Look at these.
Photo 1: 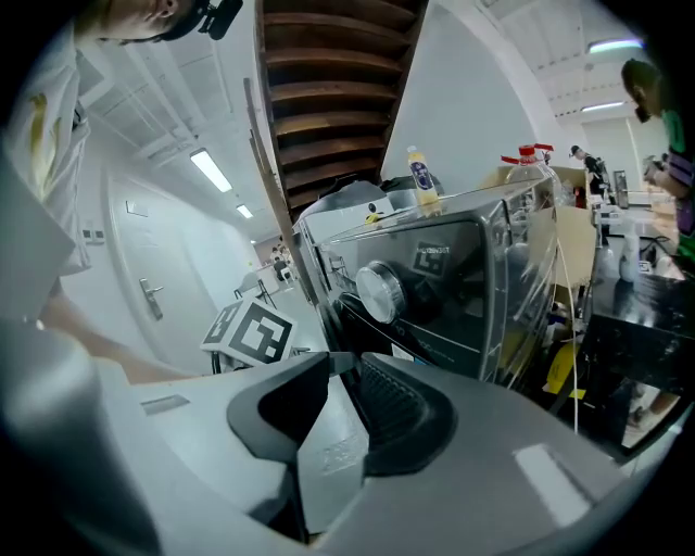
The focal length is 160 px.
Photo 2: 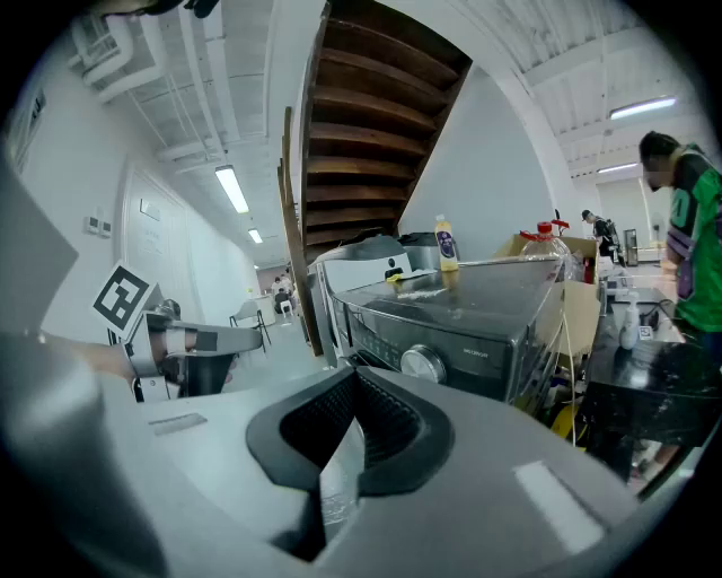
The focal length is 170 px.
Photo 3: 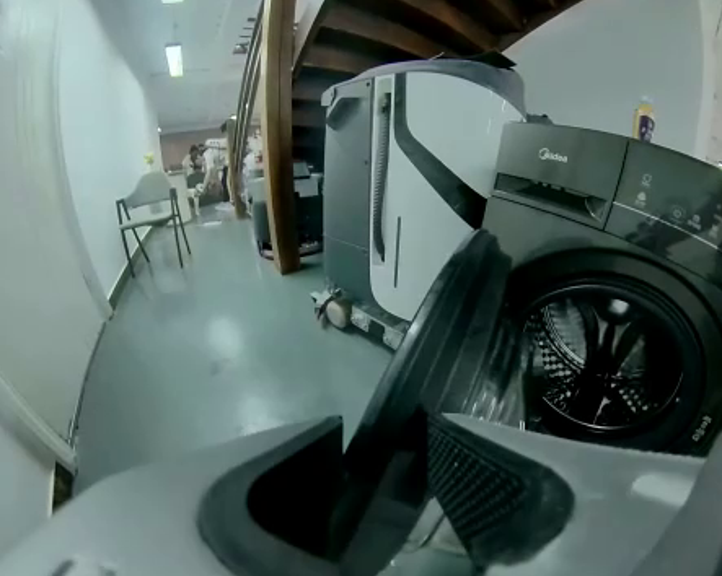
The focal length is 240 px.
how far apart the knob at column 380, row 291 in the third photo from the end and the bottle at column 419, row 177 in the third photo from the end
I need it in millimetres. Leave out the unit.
526
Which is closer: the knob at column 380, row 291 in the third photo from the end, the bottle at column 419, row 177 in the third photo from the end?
knob
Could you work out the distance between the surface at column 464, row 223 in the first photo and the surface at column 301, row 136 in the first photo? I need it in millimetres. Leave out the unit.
1536
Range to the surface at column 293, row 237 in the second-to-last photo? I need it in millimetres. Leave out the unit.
1745
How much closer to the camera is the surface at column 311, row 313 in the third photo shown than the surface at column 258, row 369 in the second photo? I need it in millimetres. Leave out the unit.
507
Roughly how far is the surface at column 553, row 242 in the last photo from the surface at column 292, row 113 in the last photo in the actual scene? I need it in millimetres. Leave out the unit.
1587
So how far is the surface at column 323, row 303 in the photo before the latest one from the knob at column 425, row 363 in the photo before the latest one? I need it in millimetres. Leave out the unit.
935
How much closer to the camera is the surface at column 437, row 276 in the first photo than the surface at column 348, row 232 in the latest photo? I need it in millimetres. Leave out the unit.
776
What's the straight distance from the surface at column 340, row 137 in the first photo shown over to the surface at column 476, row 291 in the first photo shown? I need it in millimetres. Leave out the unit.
1787
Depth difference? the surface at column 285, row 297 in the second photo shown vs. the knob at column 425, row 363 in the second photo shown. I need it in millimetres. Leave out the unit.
3627
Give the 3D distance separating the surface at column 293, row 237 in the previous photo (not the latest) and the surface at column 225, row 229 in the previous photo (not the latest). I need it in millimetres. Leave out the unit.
2276
